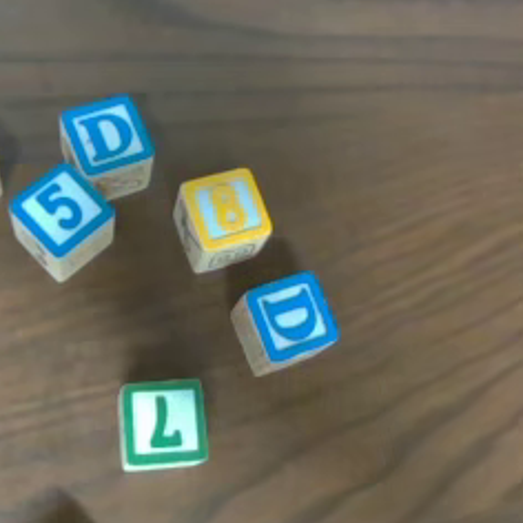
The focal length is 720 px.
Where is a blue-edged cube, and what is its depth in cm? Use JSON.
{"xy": [286, 326], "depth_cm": 28.3}
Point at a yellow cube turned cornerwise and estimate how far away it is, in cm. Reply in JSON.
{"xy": [222, 218], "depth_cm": 29.0}
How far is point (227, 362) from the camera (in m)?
0.31
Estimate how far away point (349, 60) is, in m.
0.36
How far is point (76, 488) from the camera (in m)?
0.28
